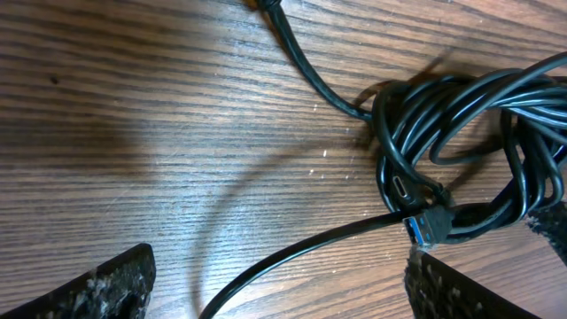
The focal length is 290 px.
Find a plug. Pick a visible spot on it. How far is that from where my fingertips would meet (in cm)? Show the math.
Where the fingertips would meet: pixel (281, 262), depth ≈ 9.5 cm
Plug: pixel (428, 225), depth ≈ 12.6 cm
Ahead = object depth − fingertip depth = 12.6 − 9.5 = 3.1 cm
Right of the fingertips ≈ 6.4 cm
Down from the fingertips ≈ -0.5 cm
Straight-line distance = √(ahead² + right² + down²) = √(3.1² + 6.4² + (-0.5)²) = 7.1 cm
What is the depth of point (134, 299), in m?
0.083
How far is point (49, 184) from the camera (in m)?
0.103
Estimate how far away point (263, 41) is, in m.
0.104
